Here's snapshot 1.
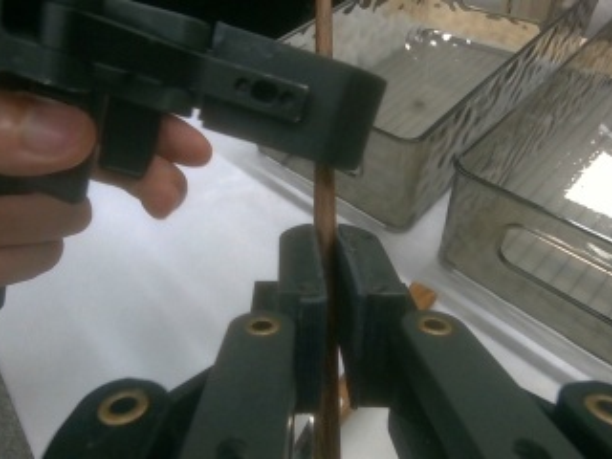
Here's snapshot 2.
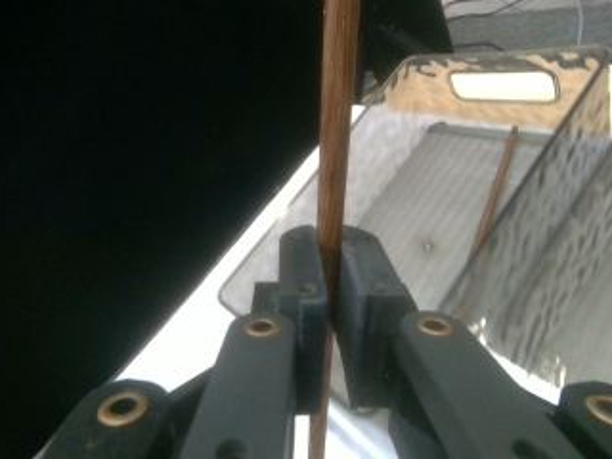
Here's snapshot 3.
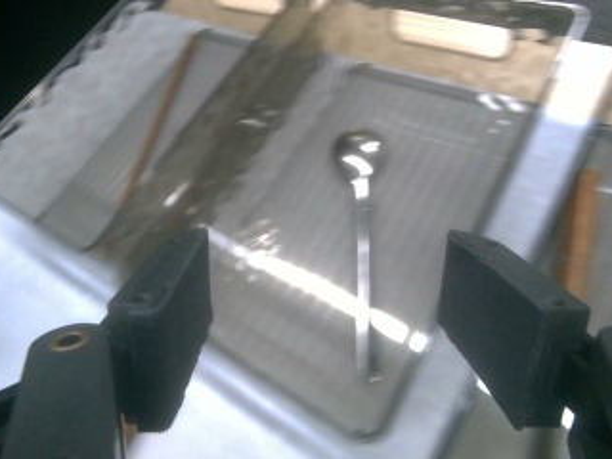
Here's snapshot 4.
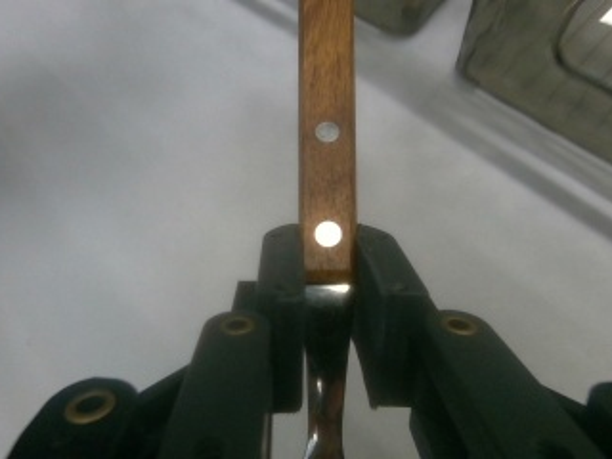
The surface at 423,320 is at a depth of 7 centimeters.
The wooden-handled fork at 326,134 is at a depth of 9 centimeters.
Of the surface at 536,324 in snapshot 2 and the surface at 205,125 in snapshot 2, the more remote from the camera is the surface at 205,125 in snapshot 2.
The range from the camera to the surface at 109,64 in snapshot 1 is 8 centimeters.
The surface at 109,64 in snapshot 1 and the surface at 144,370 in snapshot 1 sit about 20 centimeters from each other.
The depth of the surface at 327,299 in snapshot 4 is 9 centimeters.
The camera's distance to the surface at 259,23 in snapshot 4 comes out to 21 centimeters.
